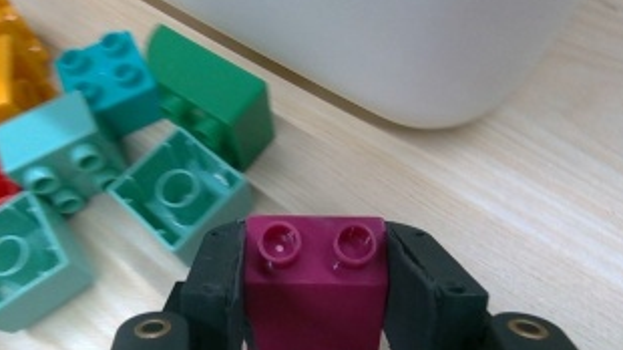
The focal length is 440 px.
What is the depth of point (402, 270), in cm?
8.6
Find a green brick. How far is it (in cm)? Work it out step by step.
Position in the image: (214, 101)
Endpoints: (148, 49), (270, 140)
Size in pixels = √((270 − 148)² + (140 − 49)²) = 152 px
Real size ≈ 5.1 cm
Depth = focal length × real size / size in pixels = 440 × 5.1 / 152 = 14.8 cm
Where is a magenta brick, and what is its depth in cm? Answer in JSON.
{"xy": [314, 256], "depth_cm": 9.4}
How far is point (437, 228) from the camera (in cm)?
14.6
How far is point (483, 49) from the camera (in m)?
0.115
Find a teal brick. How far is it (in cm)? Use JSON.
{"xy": [17, 258], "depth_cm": 14.0}
